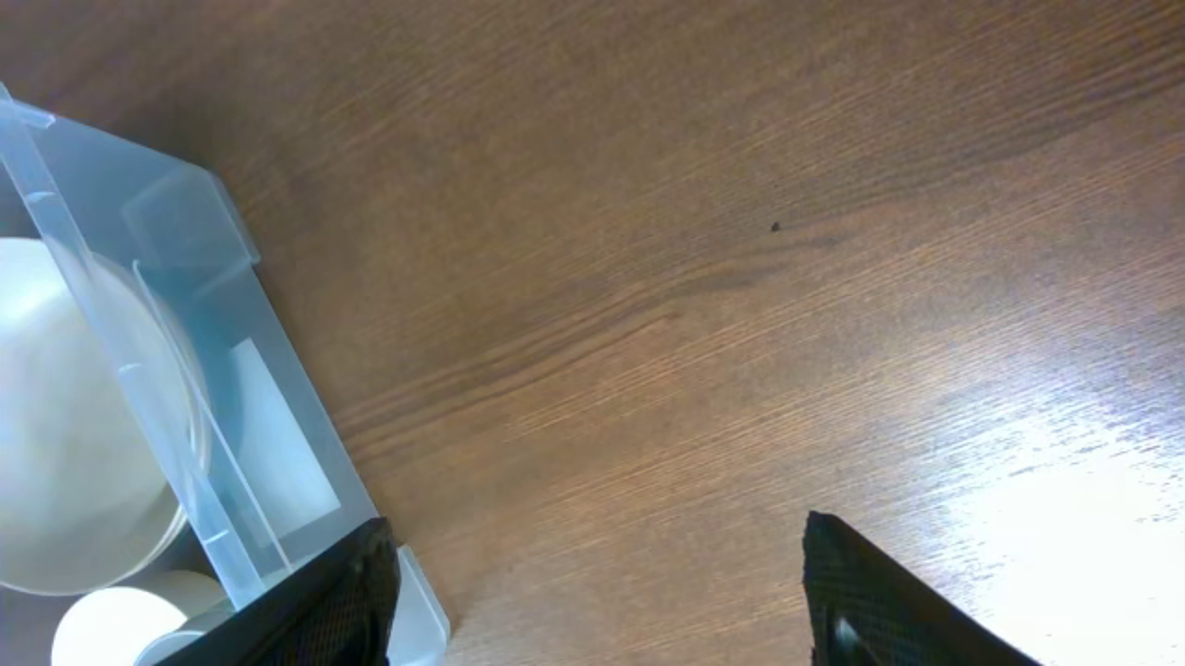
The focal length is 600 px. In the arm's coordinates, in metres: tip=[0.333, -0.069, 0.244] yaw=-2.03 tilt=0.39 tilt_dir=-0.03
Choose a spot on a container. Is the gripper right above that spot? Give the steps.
Container: pixel (124, 209)
Going straight down, the gripper lands at: (664, 362)
Error right in the image ≈ -0.262 m
Error up in the image ≈ 0.078 m
Image right, in the arm's axes = (cos(yaw), sin(yaw)) = (cos(-2.03), sin(-2.03)) = (-0.443, -0.896)
Image up, in the arm's axes = (-sin(yaw), cos(yaw)) = (0.896, -0.443)
Move = error right × image right + error up × image up = -0.262 × (-0.443, -0.896) + 0.078 × (0.896, -0.443) = (0.186, 0.200) m
New position = tip + move = (0.333, -0.069) + (0.186, 0.200) = (0.519, 0.131) m
Distance to move = √(0.186² + 0.200²) = 0.273 m
Lined up (within 0.02 m)? 0.273 ≥ 0.02, so no
